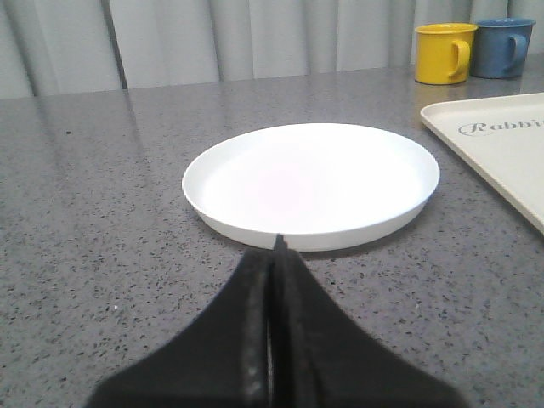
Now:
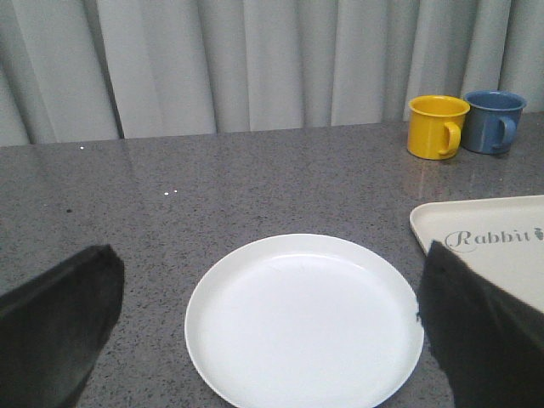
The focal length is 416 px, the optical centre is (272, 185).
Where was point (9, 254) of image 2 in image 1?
[5, 161]
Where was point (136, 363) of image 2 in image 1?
[131, 221]
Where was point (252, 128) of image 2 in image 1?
[255, 76]
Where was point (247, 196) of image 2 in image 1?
[251, 116]
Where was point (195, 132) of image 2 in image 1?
[198, 80]
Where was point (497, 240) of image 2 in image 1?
[515, 126]
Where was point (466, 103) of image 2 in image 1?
[474, 25]
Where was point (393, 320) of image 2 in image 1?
[406, 180]
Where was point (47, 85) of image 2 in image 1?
[51, 31]
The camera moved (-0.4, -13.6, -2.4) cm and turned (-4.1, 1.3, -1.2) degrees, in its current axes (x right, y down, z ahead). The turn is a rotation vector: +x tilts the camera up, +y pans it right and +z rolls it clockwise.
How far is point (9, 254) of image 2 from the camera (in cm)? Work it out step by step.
Same point in image 1: (5, 161)
Lens distortion: small
Corrected for the turn = (5, 161) rotated by (4.1, -1.3, 1.2) degrees = (-10, 125)
Parallax in y = 125 - 254 = -129 px
Pixels from centre = 125 - 185 = -60 px
Depth = (focal length * move down - pixels from centre * move ahead) / parallax = (416 * (-13.6) - (-60) * (-2.4)) / (-129) = (-5657.6 - 144) / (-129) = -5801.6 / (-129) = 45.0 cm
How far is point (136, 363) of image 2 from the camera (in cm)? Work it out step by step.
Same point in image 1: (131, 221)
Lens distortion: small
Corrected for the turn = (131, 221) rotated by (4.1, -1.3, 1.2) degrees = (120, 188)
Parallax in y = 188 - 363 = -175 px
Pixels from centre = 188 - 185 = 3 px
Depth = (focal length * move down - pixels from centre * move ahead) / parallax = (416 * (-13.6) - 3 * (-2.4)) / (-175) = (-5657.6 - (-7.2)) / (-175) = -5650.4 / (-175) = 32.3 cm
